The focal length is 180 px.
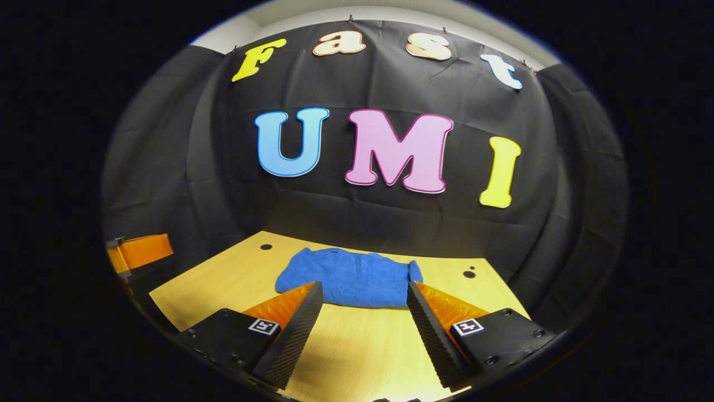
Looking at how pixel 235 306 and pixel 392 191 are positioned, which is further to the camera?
pixel 392 191

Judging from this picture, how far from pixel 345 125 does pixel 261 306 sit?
611 mm

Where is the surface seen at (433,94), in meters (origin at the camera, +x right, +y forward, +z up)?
(0.261, 0.468, 0.441)

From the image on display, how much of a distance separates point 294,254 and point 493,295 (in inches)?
29.18

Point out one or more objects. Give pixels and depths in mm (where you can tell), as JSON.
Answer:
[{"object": "worktop", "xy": [357, 346]}, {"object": "blue garment", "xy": [348, 285], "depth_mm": 477}]

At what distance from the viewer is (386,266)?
0.589 meters

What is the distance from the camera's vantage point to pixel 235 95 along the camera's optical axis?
1.767 ft

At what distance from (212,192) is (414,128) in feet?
3.084

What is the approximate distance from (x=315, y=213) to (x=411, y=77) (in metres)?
0.709

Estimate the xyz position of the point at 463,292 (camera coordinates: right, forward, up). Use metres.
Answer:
(0.337, 0.434, -0.315)

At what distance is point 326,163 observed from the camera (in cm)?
61.6

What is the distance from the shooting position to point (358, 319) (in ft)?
1.105

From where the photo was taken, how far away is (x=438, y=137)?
0.515m

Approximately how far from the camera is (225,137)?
0.622 m

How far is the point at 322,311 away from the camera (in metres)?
0.354

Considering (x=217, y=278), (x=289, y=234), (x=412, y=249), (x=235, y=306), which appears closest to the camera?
(x=235, y=306)

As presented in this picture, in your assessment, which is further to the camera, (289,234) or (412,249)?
(289,234)

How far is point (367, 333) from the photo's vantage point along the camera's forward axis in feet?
0.956
